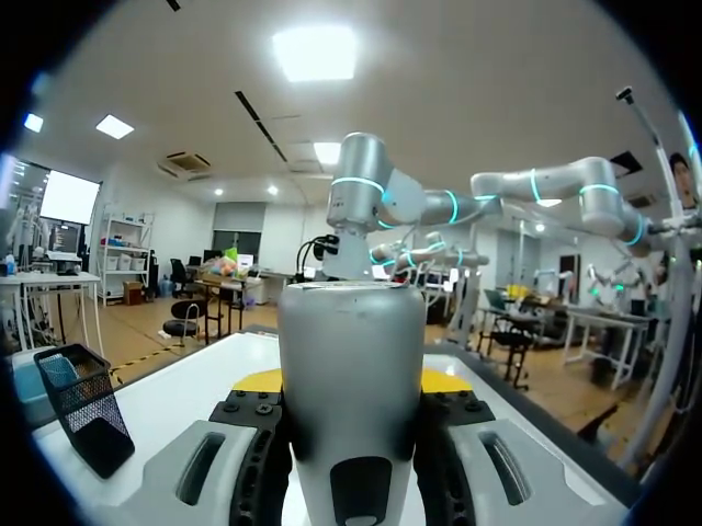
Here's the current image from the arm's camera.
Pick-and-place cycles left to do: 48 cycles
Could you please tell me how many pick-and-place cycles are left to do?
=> There are 48 cycles left to do.
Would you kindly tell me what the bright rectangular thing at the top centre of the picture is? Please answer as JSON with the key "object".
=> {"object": "ceiling light"}
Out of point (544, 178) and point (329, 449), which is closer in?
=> point (329, 449)
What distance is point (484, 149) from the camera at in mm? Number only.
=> 2307
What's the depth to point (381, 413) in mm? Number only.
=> 65
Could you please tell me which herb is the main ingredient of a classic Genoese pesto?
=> Fresh basil.
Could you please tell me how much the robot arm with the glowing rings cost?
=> I'm sorry, but the robot arm's price can't be told from a photo.
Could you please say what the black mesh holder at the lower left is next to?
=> It is next to a light blue container, which is on its left.
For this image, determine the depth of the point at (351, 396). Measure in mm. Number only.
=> 64
